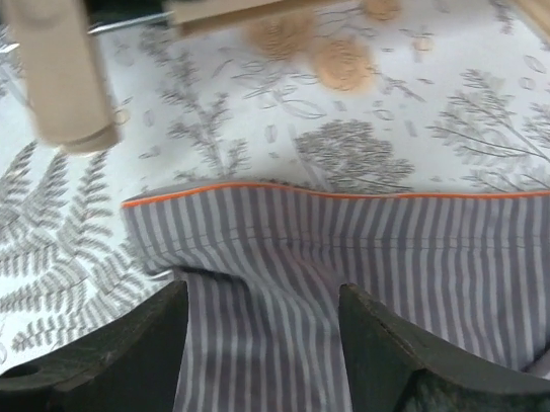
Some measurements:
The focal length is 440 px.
<question>Determine whether the orange-trimmed waistband at (398, 197) lies to the right or left of the gripper in image coordinates.</question>
<answer>Right.</answer>
<question>If the camera stays put, does the striped underwear at (398, 255) need to go right or left to end up horizontally centred?</question>
<answer>Left.</answer>
